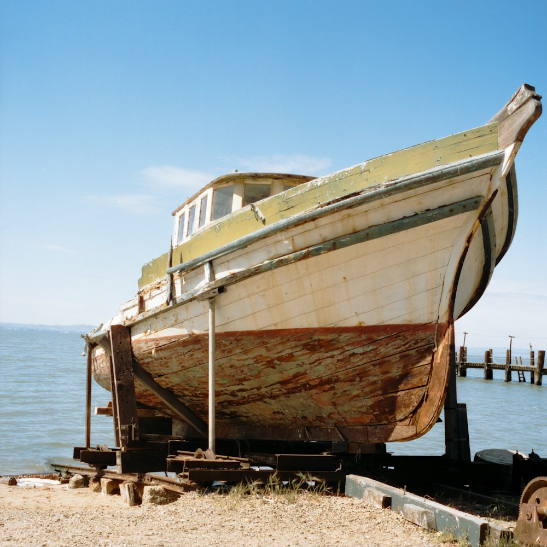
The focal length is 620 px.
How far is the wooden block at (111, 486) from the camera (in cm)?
797.7
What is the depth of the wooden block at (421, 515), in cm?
512.9
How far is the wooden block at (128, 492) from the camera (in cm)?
710.2
